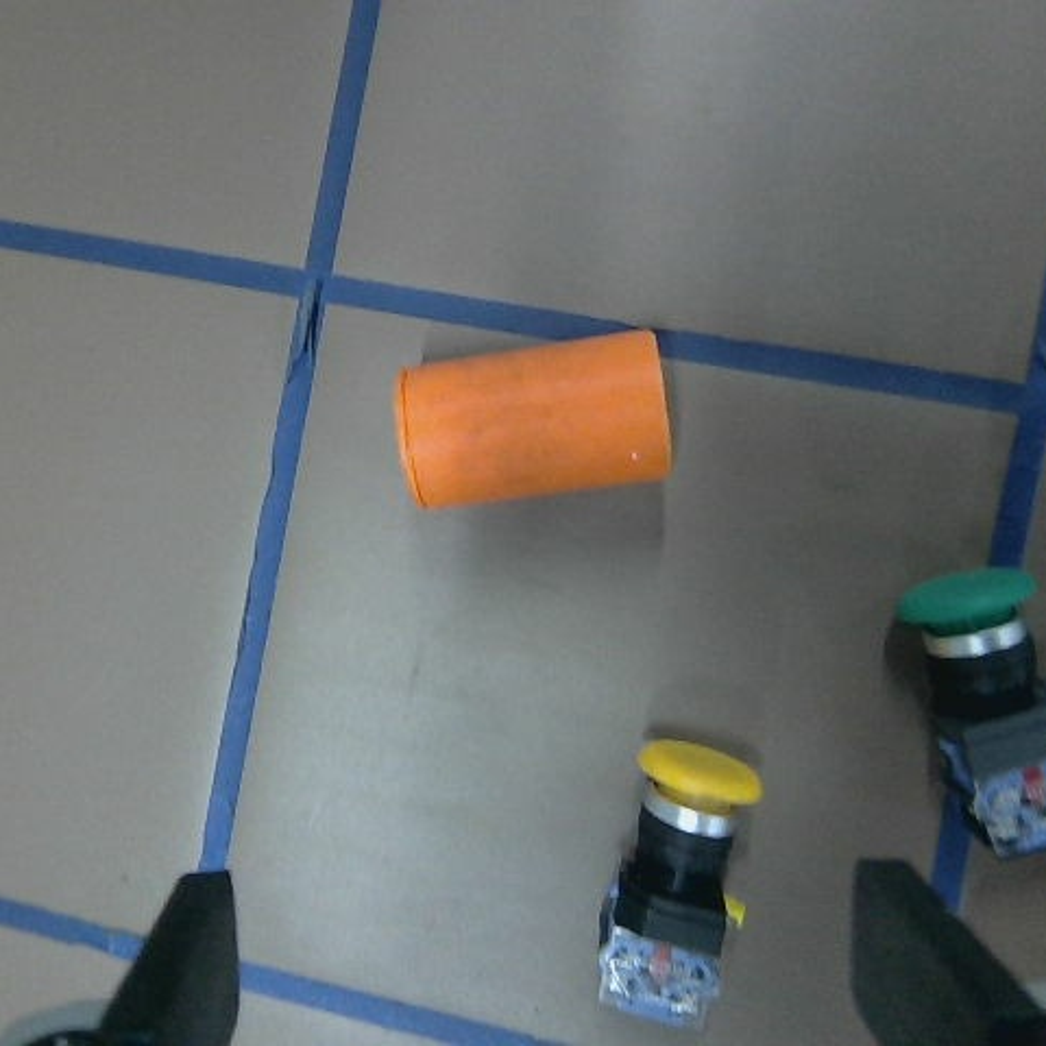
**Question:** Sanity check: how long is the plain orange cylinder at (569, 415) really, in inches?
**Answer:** about 3.1 inches

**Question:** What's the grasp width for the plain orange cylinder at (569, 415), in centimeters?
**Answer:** about 4.4 centimeters

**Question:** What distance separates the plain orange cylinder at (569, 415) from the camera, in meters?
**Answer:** about 0.294 meters

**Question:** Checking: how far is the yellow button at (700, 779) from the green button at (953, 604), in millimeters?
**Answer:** about 89 millimeters

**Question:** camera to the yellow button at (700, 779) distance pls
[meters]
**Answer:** about 0.303 meters

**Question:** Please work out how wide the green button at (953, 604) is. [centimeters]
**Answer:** about 1.8 centimeters

